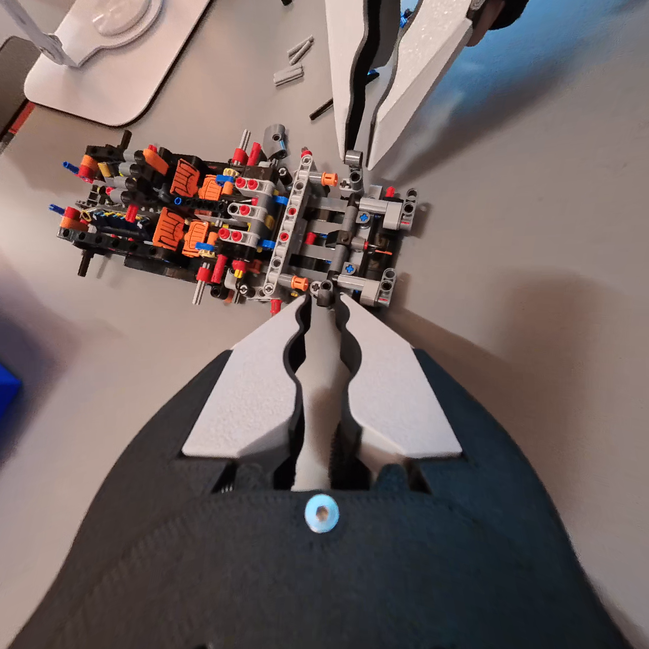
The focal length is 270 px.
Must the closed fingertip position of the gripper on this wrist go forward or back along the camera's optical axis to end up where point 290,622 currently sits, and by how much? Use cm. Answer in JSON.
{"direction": "back", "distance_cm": 11.4}

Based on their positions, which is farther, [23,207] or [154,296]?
[23,207]

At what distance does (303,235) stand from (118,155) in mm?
150

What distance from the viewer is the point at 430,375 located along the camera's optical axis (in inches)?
3.31

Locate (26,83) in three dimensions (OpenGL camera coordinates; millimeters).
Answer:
(-303, 246, -278)

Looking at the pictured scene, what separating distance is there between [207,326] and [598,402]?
22.9 cm

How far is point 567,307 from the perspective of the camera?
0.149 meters

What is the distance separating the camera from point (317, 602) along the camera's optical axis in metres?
0.040

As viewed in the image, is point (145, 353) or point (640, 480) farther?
point (145, 353)

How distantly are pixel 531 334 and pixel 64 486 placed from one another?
12.29 inches

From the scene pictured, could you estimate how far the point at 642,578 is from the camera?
12.2 cm

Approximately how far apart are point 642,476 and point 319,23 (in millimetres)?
366

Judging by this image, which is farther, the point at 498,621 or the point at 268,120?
the point at 268,120

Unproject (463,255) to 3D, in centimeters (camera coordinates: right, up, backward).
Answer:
(8.4, 4.2, -16.5)

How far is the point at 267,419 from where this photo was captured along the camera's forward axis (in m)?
0.070

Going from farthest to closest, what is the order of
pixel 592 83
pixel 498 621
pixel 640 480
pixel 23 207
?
1. pixel 23 207
2. pixel 592 83
3. pixel 640 480
4. pixel 498 621

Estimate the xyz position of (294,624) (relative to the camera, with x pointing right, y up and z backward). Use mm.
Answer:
(-4, -42, -38)

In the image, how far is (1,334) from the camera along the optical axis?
0.224 meters

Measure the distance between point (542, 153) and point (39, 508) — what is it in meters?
0.403

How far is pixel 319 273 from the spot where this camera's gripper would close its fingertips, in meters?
0.022

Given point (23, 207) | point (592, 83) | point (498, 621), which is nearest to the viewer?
point (498, 621)

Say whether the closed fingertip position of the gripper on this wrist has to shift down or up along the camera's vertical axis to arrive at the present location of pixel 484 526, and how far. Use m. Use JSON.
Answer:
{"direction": "down", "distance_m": 0.051}

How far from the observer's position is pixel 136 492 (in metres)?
0.056

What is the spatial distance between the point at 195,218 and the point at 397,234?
0.133 metres

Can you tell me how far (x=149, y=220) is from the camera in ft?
0.581

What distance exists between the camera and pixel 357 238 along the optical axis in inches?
6.31

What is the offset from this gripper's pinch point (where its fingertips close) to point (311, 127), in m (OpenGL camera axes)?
(-0.010, 0.133, -0.053)
